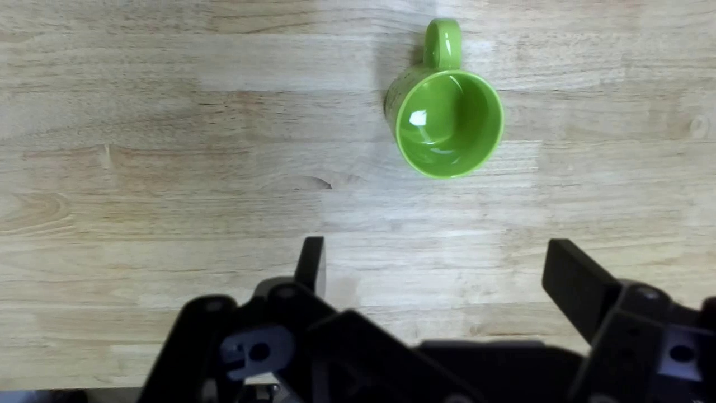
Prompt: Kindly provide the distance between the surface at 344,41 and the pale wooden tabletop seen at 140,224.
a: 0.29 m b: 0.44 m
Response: a

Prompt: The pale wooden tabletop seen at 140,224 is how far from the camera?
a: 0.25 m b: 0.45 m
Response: b

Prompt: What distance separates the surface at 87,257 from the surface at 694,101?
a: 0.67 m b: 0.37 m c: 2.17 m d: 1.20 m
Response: a

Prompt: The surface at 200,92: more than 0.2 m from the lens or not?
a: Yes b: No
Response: a

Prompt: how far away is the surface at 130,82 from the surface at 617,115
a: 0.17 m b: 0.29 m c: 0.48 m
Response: c

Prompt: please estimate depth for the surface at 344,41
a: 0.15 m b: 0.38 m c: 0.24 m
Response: b

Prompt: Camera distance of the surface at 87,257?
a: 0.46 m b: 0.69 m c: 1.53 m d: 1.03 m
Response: a

